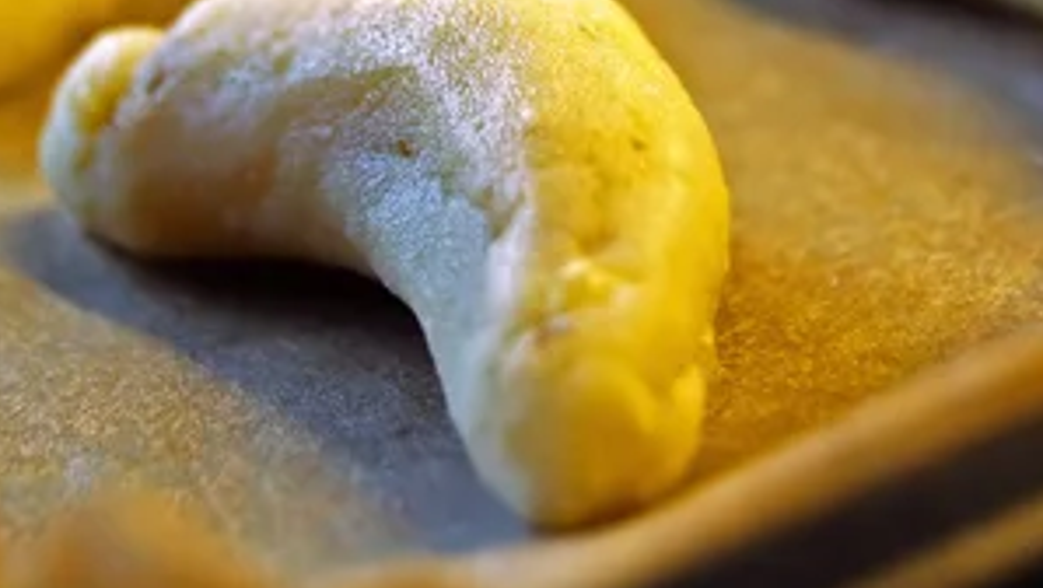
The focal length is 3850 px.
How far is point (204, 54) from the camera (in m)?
0.320
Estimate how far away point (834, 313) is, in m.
0.305
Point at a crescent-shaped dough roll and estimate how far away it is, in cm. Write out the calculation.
Pixel: (435, 197)
Edge pixels: (120, 29), (708, 344)
Apparent span = √((708 - 120)² + (344 - 29)²) = 667 px
Physical span ≈ 5.2 cm
Depth = focal length × physical span / apparent span = 3850 × 5.2 / 667 = 30.0 cm
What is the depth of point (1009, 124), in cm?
33.3
